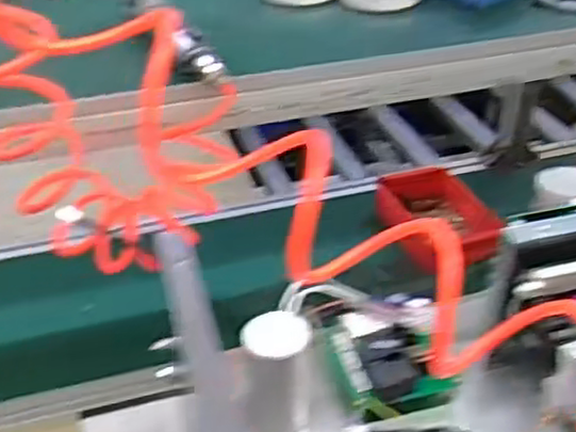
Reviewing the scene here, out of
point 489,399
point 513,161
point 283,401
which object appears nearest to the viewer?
point 283,401

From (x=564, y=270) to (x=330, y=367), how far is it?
0.200 meters

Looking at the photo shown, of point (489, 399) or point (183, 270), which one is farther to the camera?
point (489, 399)

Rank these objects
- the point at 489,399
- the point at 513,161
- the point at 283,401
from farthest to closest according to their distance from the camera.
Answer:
the point at 513,161, the point at 489,399, the point at 283,401

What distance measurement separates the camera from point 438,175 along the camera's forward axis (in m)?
1.293

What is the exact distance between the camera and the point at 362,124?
1.945m

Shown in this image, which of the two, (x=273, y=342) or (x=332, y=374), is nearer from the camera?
(x=273, y=342)

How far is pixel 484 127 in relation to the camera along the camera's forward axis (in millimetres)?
1434

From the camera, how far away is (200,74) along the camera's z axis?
0.766 meters

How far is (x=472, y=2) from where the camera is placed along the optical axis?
0.956 meters

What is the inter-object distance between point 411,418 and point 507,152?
0.881m

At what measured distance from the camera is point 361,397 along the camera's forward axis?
0.587 metres

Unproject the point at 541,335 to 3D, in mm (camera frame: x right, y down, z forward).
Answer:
(199, 94, 595)

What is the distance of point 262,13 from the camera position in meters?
0.924

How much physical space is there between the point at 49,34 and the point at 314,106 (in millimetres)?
354

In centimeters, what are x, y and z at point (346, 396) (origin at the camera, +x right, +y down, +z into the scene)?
(4.8, 14.7, 61.2)

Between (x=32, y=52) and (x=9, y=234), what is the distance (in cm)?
71.5

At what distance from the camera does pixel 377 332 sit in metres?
0.620

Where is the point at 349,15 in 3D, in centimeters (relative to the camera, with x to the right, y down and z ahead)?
(7.4, -24.1, 92.5)

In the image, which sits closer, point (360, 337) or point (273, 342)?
point (273, 342)

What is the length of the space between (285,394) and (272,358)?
0.107ft

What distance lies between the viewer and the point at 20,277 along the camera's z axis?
1.192 m

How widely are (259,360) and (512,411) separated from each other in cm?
23.1
